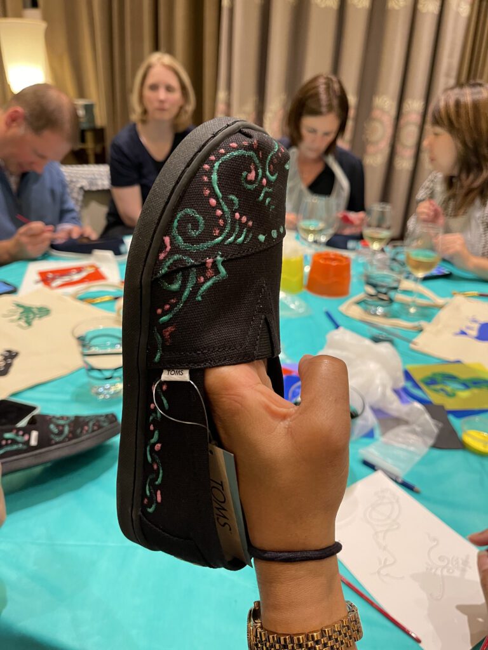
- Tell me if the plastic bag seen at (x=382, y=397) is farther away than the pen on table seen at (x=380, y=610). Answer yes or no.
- Yes.
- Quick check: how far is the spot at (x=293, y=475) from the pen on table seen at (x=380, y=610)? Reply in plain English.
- Between the spot at (x=293, y=475) and the pen on table seen at (x=380, y=610), the distance is 15.5 cm.
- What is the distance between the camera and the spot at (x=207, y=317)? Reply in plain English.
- The depth of the spot at (x=207, y=317) is 55.2 cm.
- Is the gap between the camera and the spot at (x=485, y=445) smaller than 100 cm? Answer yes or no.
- Yes.
